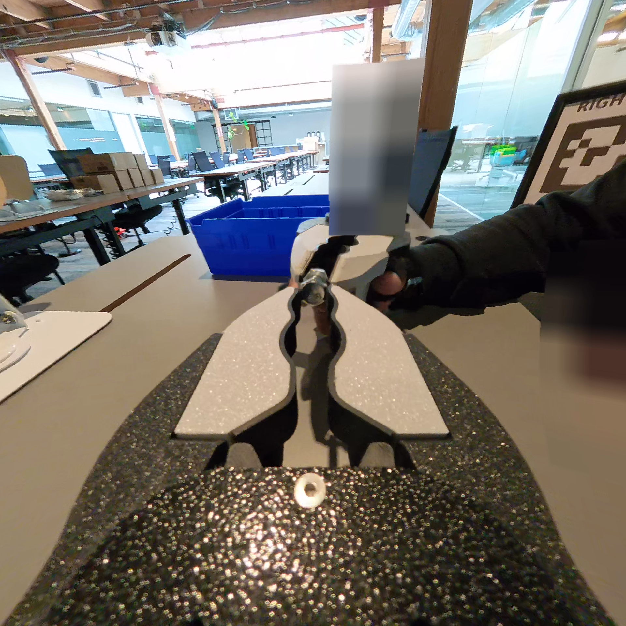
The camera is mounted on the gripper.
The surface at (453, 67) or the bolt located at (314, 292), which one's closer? the bolt located at (314, 292)
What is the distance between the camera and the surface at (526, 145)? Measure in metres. 2.820 metres
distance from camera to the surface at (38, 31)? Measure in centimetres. 449.4 centimetres
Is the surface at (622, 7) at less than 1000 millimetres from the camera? no
